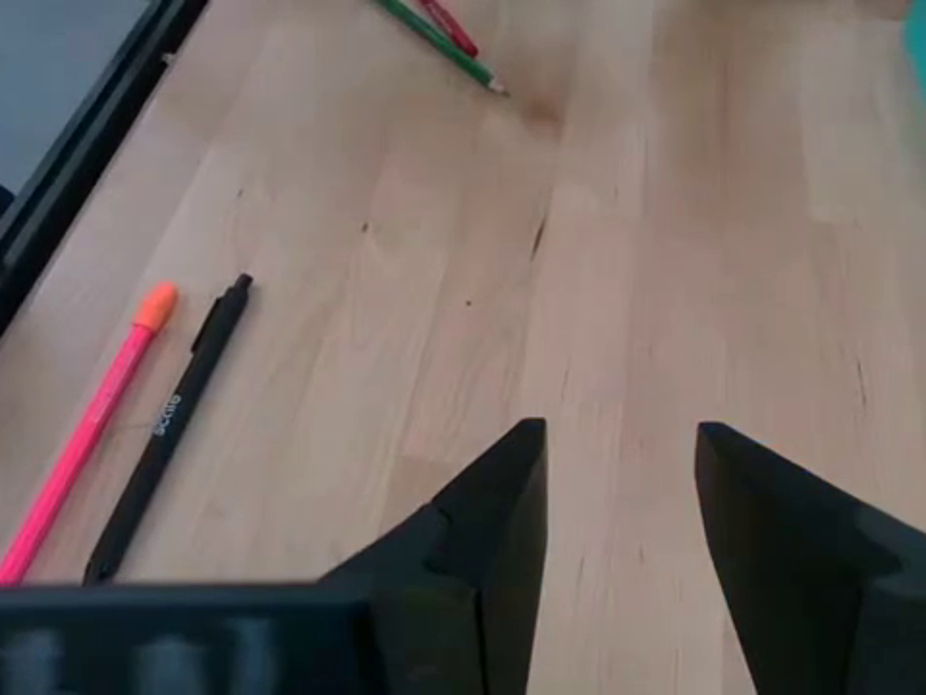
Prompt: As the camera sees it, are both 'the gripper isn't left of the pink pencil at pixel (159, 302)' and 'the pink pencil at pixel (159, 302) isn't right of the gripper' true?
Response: yes

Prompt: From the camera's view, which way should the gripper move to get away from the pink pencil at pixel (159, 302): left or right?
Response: right

